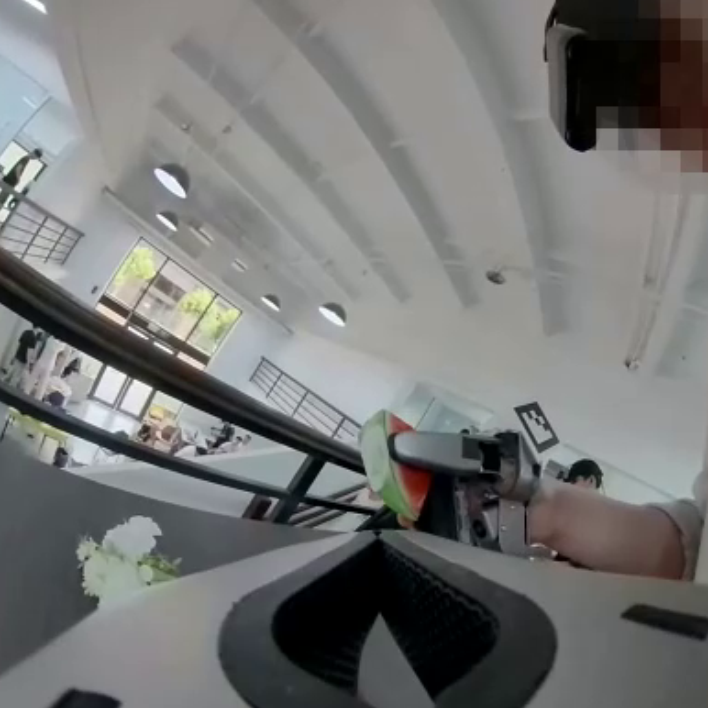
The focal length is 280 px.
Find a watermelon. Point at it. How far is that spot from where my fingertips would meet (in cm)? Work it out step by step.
Where the fingertips would meet: at (402, 523), depth ≈ 11.0 cm
Watermelon: at (402, 485), depth ≈ 22.5 cm
Ahead = object depth - fingertip depth = 22.5 - 11.0 = 11.5 cm
Right of the fingertips ≈ 0.8 cm
Down from the fingertips ≈ 2.1 cm
Total distance = √(ahead² + right² + down²) = √(11.5² + 0.8² + 2.1²) = 11.7 cm
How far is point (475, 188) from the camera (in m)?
2.02
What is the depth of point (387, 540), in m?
0.10
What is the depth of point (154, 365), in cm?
45.2
